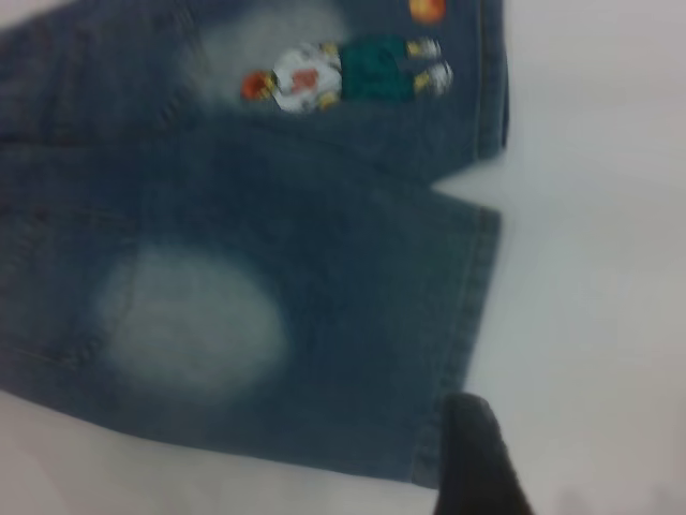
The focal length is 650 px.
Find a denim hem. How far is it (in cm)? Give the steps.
Pixel: (424, 472)
Opposite edges: (421, 485), (492, 212)
Size in the image = √((492 - 421)² + (485 - 212)²) = 282 px
Actual size ≈ 18.1 cm
Depth = focal length × actual size / size in the image = 650 × 18.1 / 282 = 41.7 cm
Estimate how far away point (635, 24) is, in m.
0.471
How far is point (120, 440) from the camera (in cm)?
45.2
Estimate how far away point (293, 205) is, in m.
0.470
